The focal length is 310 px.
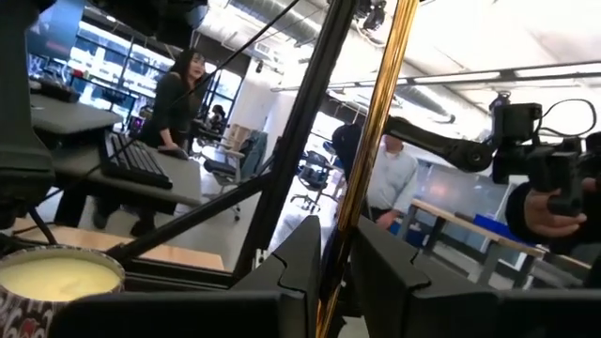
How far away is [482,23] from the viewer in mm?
3298

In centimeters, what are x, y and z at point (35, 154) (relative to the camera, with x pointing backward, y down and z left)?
(-39.7, -2.3, 35.3)

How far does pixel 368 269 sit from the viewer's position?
81 millimetres

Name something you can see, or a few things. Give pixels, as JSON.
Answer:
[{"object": "gold stem", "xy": [368, 160]}]

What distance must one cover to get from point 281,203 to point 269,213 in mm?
26

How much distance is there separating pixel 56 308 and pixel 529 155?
22.80 inches

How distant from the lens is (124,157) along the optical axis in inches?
31.40

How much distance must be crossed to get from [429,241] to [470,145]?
3.935 meters

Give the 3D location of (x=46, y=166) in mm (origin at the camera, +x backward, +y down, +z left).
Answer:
(-409, -7, 349)

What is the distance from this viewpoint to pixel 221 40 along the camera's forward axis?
14.973 ft

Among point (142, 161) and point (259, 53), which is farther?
point (259, 53)

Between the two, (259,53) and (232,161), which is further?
(259,53)

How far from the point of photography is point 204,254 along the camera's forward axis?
660mm

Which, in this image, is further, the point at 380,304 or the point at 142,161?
the point at 142,161

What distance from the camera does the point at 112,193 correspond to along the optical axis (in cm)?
69.3

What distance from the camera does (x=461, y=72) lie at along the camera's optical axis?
10.347ft

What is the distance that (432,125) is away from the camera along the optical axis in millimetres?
4880

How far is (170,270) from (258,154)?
3134mm
